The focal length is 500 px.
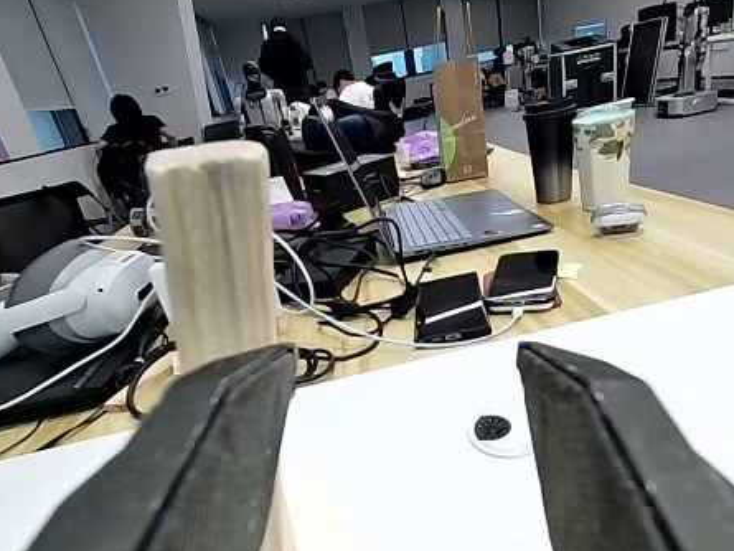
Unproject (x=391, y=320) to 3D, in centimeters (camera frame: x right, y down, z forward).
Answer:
(2.9, 5.4, 58.4)

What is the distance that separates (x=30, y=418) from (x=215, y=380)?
57.9cm

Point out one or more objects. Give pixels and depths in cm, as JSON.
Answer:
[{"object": "leaning leg", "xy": [218, 263], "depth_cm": 10.3}]

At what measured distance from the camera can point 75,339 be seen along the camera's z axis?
1.960 feet

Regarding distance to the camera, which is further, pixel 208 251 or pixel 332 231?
pixel 332 231

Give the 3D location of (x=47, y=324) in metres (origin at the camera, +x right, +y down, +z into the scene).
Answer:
(-0.355, 0.056, 0.586)

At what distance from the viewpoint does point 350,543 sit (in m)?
0.284

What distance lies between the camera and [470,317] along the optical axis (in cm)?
52.3

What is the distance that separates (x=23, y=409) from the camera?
0.532 meters

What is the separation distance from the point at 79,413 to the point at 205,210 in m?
0.525

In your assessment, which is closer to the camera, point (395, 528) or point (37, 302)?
point (395, 528)

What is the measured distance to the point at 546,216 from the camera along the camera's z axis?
83.1 cm

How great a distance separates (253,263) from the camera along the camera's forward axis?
0.346 feet

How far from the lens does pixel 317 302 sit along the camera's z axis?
658 millimetres

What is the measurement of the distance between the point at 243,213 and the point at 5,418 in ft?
1.891

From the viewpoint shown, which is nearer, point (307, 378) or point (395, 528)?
point (395, 528)

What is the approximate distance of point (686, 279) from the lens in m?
0.517

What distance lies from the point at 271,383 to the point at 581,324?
43.7 centimetres
